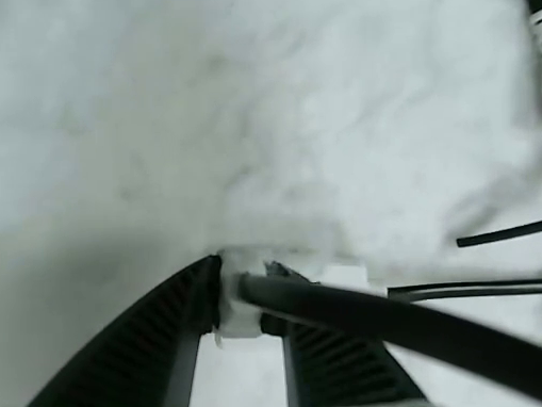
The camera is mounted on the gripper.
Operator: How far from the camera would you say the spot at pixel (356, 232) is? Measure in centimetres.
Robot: 17.4 centimetres
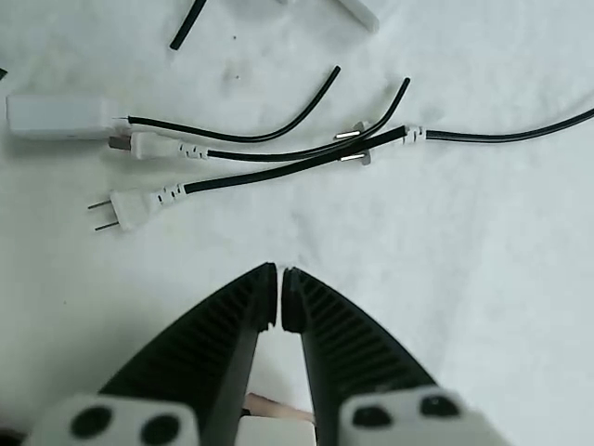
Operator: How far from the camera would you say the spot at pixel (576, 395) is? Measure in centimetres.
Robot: 24.5 centimetres
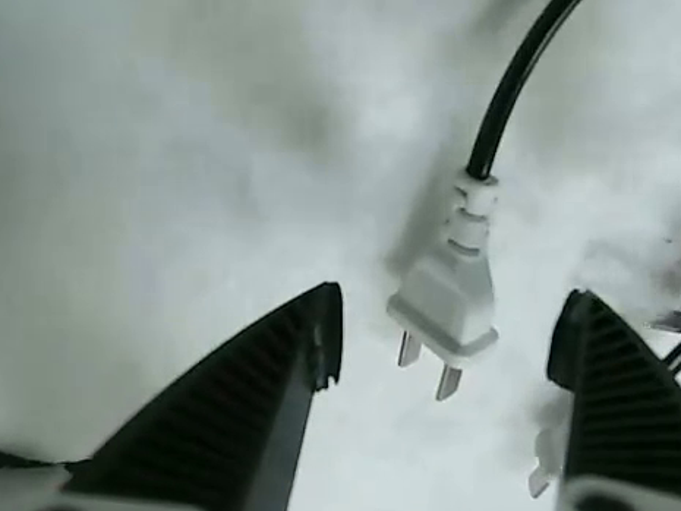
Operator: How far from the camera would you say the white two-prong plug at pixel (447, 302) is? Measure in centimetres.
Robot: 13.7 centimetres
